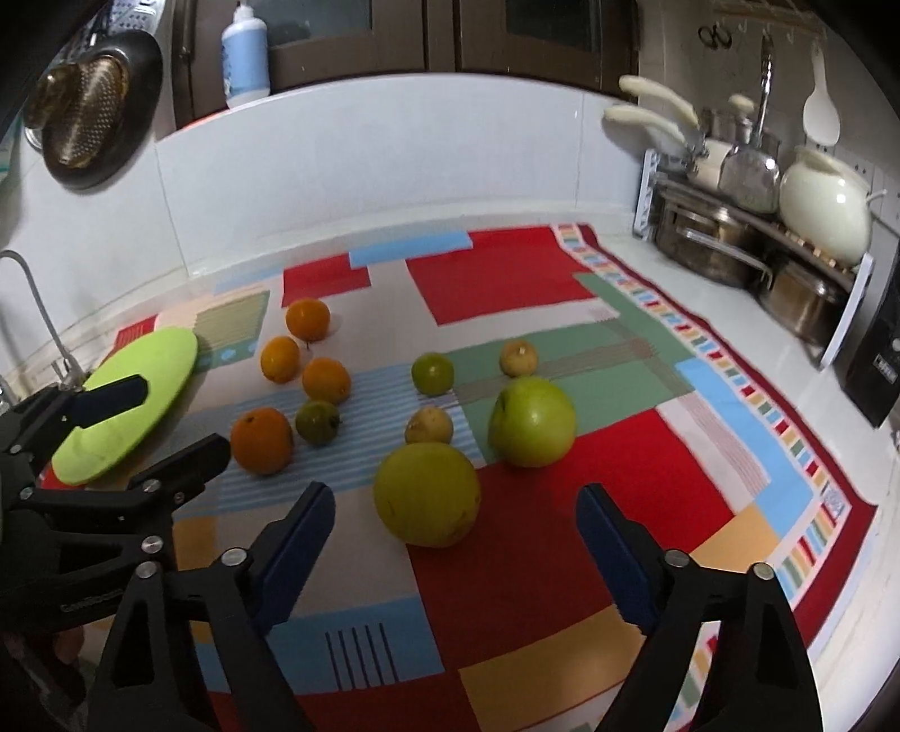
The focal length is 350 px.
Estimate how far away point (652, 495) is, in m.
0.17
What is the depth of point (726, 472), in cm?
17.2
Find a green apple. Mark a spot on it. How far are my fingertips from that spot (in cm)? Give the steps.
Where the fingertips would meet: pixel (457, 483), depth: about 12.9 cm
Green apple: pixel (532, 420), depth: about 16.5 cm
Forward = object depth - fingertip depth = 16.5 - 12.9 = 3.6 cm
Right of the fingertips: about 3.7 cm
Down from the fingertips: about -2.0 cm
Distance = sqrt(forward^2 + right^2 + down^2) = sqrt(3.6^2 + 3.7^2 + (-2.0)^2) = 5.5 cm
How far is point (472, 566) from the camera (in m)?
0.15
